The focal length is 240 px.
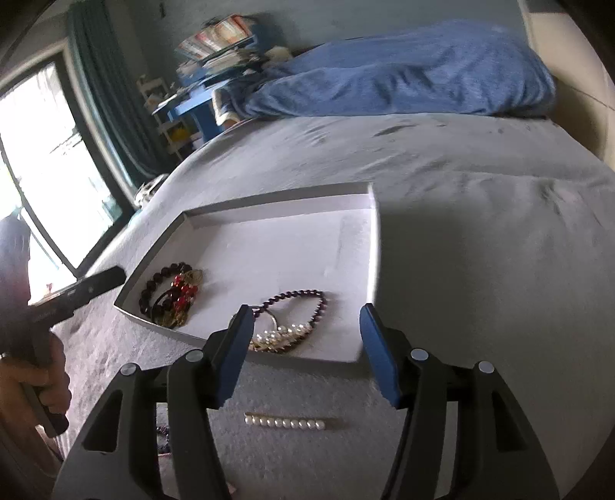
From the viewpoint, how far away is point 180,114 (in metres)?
1.34

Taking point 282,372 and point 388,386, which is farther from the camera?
point 282,372

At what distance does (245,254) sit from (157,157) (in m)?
2.02

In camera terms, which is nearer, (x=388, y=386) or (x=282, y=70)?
(x=388, y=386)

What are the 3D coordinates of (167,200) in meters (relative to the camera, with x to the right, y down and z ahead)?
(-0.344, -0.131, 0.512)

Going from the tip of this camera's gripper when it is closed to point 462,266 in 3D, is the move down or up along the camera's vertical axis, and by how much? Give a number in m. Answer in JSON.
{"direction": "up", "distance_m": 0.024}

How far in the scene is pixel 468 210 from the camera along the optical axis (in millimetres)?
223

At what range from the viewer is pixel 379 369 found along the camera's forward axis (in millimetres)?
81

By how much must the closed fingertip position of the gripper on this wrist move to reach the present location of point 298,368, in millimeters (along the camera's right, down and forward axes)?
(-5, 44, 22)

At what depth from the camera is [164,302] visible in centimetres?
23.1

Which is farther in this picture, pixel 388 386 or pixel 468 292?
pixel 468 292

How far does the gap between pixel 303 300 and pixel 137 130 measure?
2.14 m

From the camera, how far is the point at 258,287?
227mm

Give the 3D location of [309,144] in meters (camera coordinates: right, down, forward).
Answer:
(0.012, -0.246, 0.502)

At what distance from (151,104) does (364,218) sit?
7.382 feet

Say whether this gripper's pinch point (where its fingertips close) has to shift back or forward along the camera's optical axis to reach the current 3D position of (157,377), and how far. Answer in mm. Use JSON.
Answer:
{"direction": "back", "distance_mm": 64}

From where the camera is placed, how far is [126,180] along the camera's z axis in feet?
4.93

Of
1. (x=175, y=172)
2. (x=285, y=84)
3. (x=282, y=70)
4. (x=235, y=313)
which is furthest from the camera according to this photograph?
(x=282, y=70)

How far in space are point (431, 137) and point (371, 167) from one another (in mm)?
191

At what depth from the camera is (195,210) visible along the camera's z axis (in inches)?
13.15

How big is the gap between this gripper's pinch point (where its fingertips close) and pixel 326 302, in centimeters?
6.3

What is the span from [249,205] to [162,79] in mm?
2287

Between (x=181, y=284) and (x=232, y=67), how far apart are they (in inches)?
48.74

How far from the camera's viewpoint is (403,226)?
0.775 ft

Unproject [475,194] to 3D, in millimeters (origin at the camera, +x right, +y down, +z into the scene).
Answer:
(220, -75, 240)

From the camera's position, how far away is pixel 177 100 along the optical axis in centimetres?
123.8

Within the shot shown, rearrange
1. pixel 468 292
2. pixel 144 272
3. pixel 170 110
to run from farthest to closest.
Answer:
pixel 170 110, pixel 144 272, pixel 468 292
